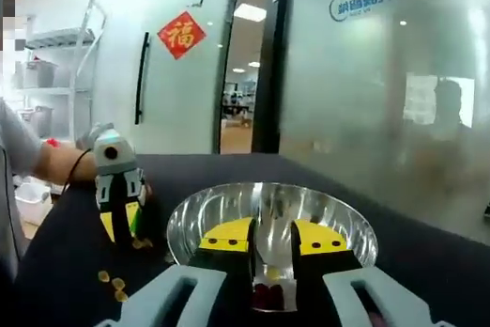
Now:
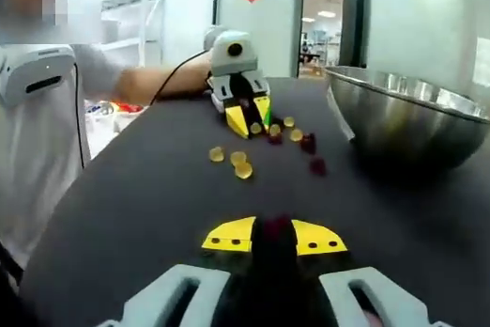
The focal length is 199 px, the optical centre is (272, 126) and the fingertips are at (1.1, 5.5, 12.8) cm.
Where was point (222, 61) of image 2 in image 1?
[103, 162]
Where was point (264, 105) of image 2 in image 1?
[132, 212]
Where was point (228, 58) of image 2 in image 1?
[107, 160]
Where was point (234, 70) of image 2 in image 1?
[115, 170]
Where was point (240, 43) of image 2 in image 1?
[115, 147]
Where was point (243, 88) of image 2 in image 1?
[120, 191]
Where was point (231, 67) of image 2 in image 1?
[112, 168]
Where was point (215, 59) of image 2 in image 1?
[97, 160]
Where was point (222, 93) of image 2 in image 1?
[102, 196]
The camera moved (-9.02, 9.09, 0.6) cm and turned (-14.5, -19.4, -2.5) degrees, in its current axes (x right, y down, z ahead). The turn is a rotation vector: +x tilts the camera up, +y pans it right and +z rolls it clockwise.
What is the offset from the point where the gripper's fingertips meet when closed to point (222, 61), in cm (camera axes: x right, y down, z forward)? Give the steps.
Match in image 1: (103, 162)
Lens distortion: too large to triangulate
Depth by eye ≈ 29.3 cm
Right of the camera ≈ -7.9 cm
Down from the camera ≈ -10.2 cm
Offset = (right, down, depth) - fingertips = (-7.9, -10.2, 29.3) - (1.1, 5.5, 12.8) = (-9.0, -15.7, 16.5) cm
Would the fingertips close on that exact spot? no
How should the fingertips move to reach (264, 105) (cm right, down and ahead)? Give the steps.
Match in image 1: (132, 212)
Lens distortion: too large to triangulate
Depth by eye ≈ 26.9 cm
Right of the camera = (x - centre x) × depth / focal length = (264 - 272) × 26.9 / 199 = -1.1 cm
Down from the camera = (y - centre y) × depth / focal length = (105 - 126) × 26.9 / 199 = -2.8 cm
Offset = (right, down, depth) - fingertips = (-1.1, -2.8, 26.9) - (1.1, 5.5, 12.8) = (-2.2, -8.3, 14.1) cm
Would the fingertips close on that exact spot? no
